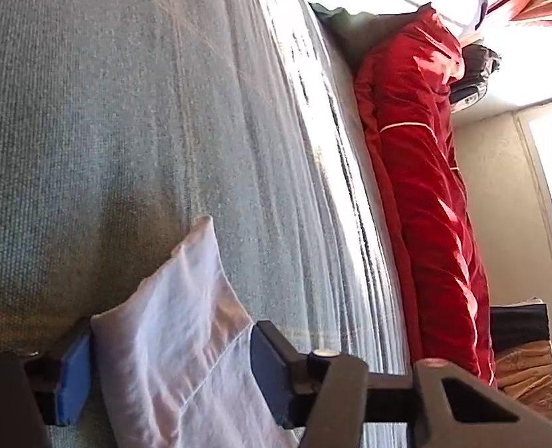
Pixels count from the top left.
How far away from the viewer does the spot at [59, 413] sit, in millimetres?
Close to 88 millimetres.
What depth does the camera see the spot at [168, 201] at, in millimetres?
I'd say 189 millimetres.
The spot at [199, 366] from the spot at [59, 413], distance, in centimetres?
My estimate is 8.5 centimetres.
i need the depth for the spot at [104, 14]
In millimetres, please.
About 177 millimetres.
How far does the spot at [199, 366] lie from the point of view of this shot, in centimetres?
Somewhere near 17.0 centimetres.
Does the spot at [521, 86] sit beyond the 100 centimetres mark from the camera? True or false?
True
